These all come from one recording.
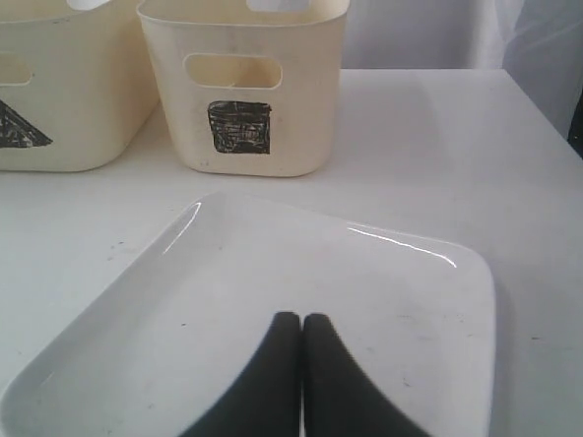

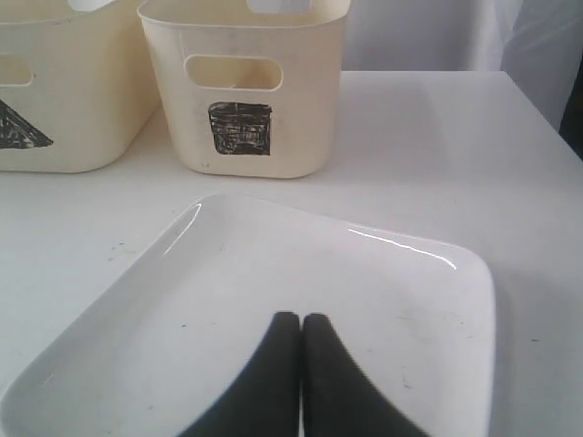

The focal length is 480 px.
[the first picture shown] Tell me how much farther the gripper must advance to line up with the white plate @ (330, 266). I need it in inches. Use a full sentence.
For the fingertips to be even with the white plate @ (330, 266), the arm must advance 9.1 inches.

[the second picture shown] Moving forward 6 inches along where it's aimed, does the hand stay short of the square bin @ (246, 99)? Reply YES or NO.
YES

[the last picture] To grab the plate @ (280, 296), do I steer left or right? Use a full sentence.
Aligning the TCP with the plate @ (280, 296) requires a shift to the left.

